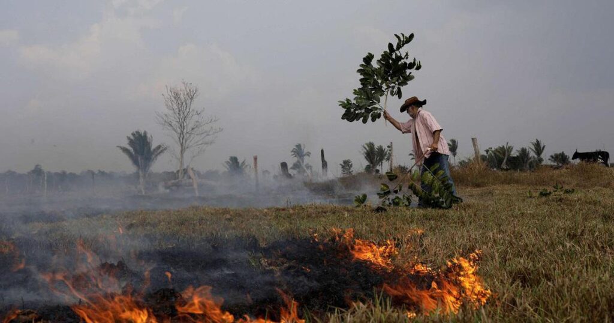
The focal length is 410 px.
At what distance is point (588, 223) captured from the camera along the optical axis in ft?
14.5

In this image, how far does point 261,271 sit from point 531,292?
5.81 feet

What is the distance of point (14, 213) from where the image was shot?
10234 millimetres

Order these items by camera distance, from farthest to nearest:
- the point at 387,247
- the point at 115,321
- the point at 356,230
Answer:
the point at 356,230 > the point at 387,247 > the point at 115,321

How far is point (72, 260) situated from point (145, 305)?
6.19 ft

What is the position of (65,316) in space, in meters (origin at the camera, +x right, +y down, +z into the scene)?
(-1.30, 0.83, 2.20)

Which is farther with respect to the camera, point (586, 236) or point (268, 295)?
point (586, 236)

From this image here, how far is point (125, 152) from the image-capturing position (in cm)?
2514

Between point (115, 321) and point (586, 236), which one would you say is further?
point (586, 236)

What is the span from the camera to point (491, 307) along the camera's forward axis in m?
2.14

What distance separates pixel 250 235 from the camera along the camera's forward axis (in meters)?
4.54

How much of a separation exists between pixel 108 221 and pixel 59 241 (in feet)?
8.28

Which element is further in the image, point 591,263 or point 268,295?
point 591,263

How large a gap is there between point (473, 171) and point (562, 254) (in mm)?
12661

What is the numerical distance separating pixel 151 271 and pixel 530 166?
1181 inches

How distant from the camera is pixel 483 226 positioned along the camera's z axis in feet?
15.4

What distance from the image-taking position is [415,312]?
83.9 inches

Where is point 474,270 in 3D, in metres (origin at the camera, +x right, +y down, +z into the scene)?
(1.18, 0.76, 2.88)

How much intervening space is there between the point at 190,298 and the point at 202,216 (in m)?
5.01

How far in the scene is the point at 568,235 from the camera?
13.1 feet

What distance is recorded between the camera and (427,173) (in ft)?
21.3

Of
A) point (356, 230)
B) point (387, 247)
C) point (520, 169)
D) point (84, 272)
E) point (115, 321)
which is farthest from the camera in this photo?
point (520, 169)

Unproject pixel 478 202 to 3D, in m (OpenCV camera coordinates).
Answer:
(3.39, 0.80, 8.08)
